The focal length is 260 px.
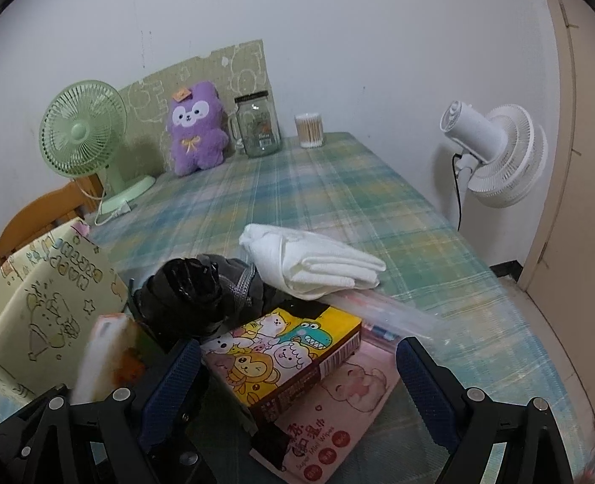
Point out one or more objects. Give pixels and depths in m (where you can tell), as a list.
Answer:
- green fan (83, 128)
- glass jar (258, 124)
- purple plush toy (196, 128): 0.509 m
- folded white cloth (316, 260): 0.131 m
- wooden chair (42, 217)
- colourful cartoon tissue box (286, 352): 0.113 m

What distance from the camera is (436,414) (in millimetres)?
63

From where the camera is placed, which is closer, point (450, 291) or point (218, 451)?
point (218, 451)

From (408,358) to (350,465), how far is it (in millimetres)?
64

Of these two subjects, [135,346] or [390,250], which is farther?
[390,250]

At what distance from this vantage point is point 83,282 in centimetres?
16.2

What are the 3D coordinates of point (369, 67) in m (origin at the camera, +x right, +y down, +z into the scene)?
(0.180, -0.449, 0.540)

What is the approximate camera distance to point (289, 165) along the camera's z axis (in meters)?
0.451

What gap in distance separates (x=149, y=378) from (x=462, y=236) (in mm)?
261

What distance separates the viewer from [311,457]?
0.090 meters

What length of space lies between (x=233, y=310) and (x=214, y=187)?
13.68 inches

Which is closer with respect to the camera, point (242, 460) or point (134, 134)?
point (242, 460)

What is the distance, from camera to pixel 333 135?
600 millimetres

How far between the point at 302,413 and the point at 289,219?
0.689 feet

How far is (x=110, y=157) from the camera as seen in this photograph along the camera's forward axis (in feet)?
1.469

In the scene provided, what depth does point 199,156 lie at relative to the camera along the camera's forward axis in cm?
53.3

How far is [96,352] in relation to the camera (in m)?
0.084

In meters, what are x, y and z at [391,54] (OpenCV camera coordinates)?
(0.239, -0.493, 0.514)
